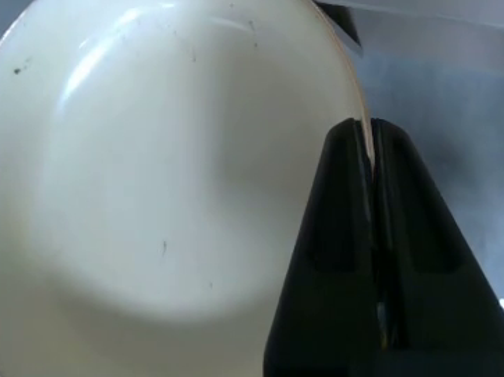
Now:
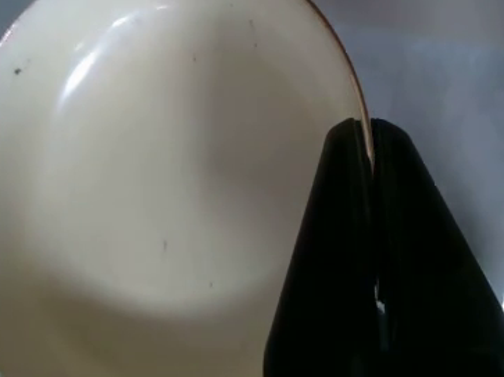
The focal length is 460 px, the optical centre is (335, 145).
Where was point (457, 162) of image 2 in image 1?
[468, 160]
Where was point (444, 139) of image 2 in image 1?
[458, 142]
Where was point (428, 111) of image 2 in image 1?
[446, 121]
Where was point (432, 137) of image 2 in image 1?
[449, 141]
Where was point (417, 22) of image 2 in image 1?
[439, 55]
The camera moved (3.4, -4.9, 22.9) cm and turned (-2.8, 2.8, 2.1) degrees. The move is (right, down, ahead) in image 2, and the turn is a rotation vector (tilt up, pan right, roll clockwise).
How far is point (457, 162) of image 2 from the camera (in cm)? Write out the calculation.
Same point in image 1: (468, 160)
Lens distortion: small
Corrected for the turn = (468, 160) rotated by (2.8, -2.8, -2.1) degrees = (444, 133)
Disparity in y = 133 - 162 = -29 px
Pixels from centre = 133 - 145 = -12 px
Depth = (focal length · move down - pixels from centre · move ahead) / disparity = (460 · (-4.9) - (-12) · 22.9) / (-29) = (-2254 - (-274.8)) / (-29) = -1979.2 / (-29) = 68.2 cm
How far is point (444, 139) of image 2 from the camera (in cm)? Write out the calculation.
Same point in image 1: (458, 142)
Lens distortion: small
Corrected for the turn = (458, 142) rotated by (2.8, -2.8, -2.1) degrees = (434, 116)
Disparity in y = 116 - 139 = -23 px
Pixels from centre = 116 - 145 = -29 px
Depth = (focal length · move down - pixels from centre · move ahead) / disparity = (460 · (-4.9) - (-29) · 22.9) / (-23) = (-2254 - (-664.1)) / (-23) = -1589.9 / (-23) = 69.1 cm
